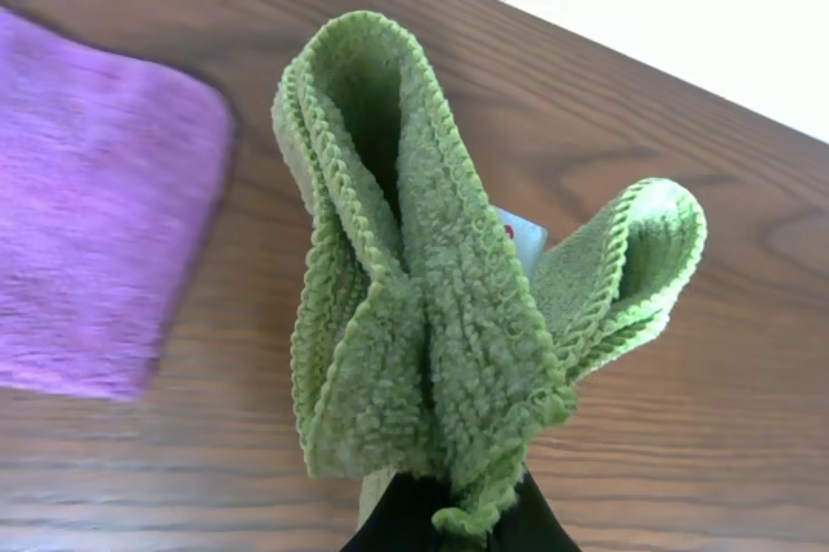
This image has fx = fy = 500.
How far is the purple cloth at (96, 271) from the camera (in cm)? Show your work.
Physical size ≈ 12.5 cm
Edges: (96, 51), (96, 396)
Apparent size = 396 − 51 = 345 px
Depth = focal length × physical size ÷ apparent size = 500 × 12.5 ÷ 345 = 18.1 cm
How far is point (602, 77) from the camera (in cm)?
32.9
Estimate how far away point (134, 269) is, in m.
0.178
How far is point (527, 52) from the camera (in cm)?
30.3
